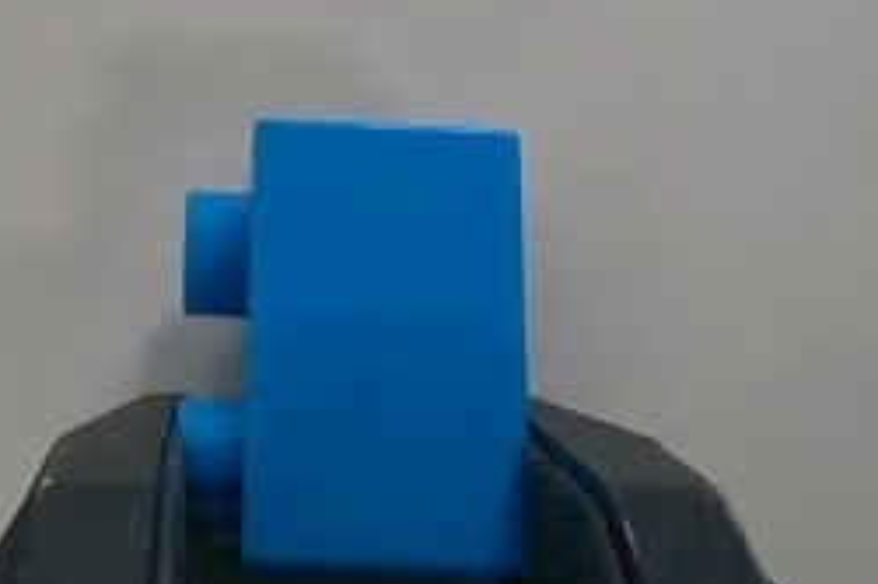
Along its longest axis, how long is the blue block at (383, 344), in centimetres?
approximately 2.9 centimetres
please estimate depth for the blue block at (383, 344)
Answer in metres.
approximately 0.088 metres
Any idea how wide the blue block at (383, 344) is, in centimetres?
approximately 1.8 centimetres
